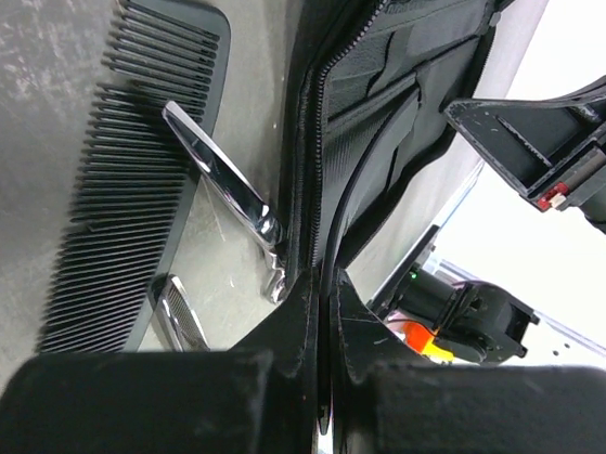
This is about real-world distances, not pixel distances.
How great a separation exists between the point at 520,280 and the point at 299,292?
791 millimetres

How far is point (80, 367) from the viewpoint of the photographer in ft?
0.113

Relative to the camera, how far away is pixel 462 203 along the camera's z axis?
28.38 inches

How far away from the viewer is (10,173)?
8.1 centimetres

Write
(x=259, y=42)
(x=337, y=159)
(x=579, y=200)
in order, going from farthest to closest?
1. (x=579, y=200)
2. (x=337, y=159)
3. (x=259, y=42)

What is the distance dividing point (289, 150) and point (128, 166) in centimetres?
6.6

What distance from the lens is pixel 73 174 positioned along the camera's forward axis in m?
0.092

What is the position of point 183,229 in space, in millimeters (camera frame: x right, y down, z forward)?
(-37, 1, 133)

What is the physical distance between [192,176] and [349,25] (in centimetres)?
6.3

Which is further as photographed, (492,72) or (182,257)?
(492,72)

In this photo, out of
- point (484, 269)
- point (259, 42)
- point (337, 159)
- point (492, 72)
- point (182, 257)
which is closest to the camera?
point (259, 42)

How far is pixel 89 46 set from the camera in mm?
81

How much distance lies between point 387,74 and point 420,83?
5.6 cm

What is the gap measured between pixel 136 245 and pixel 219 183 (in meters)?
0.028

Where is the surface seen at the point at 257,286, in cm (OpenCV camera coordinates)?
(-2.1, 2.8, 20.1)

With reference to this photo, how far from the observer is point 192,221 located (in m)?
0.135

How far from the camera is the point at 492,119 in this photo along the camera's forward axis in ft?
0.913

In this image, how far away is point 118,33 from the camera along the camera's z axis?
0.276 ft

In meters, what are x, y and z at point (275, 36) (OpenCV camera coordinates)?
(-0.008, -0.055, 0.122)

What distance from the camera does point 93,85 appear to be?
0.280 feet

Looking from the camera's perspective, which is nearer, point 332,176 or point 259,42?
point 259,42

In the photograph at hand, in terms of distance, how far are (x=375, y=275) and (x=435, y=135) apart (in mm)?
163

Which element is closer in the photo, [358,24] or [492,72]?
[358,24]
